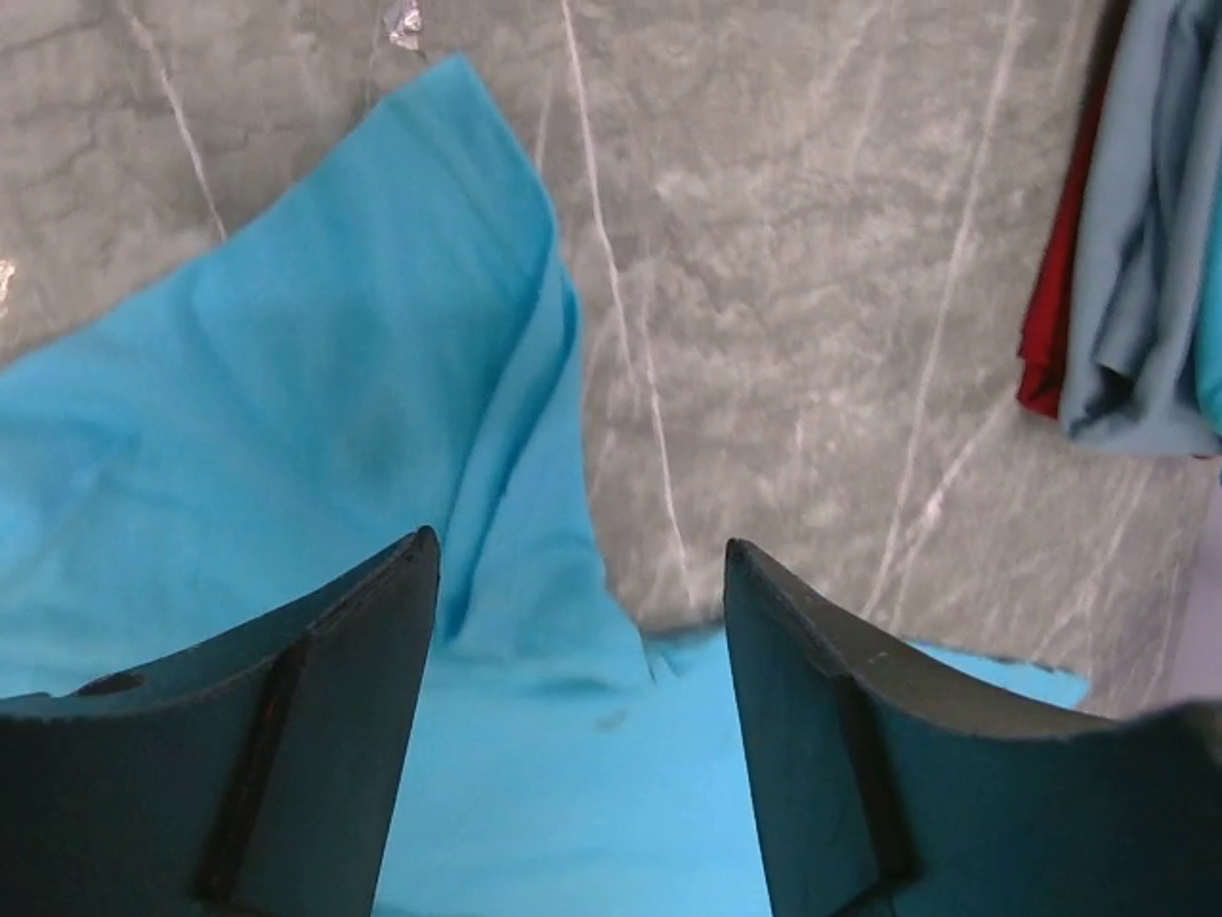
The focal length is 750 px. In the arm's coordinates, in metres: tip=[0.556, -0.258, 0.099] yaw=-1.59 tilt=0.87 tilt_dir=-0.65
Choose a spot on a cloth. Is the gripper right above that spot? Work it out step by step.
Cloth: pixel (354, 377)
Spot straight below the gripper: (441, 481)
Offset right in the image ≈ -0.022 m
Offset up in the image ≈ 0.031 m
Image right, in the arm's axes = (cos(yaw), sin(yaw)) = (cos(-1.59), sin(-1.59)) = (-0.019, -1.000)
Image up, in the arm's axes = (-sin(yaw), cos(yaw)) = (1.000, -0.019)
Move = offset right × image right + offset up × image up = -0.022 × (-0.019, -1.000) + 0.031 × (1.000, -0.019) = (0.031, 0.021) m
New position = tip + move = (0.556, -0.258) + (0.031, 0.021) = (0.587, -0.237) m
Distance to move = √(0.031² + 0.021²) = 0.037 m
Lined up (within 0.02 m)? 0.037 ≥ 0.02, so no
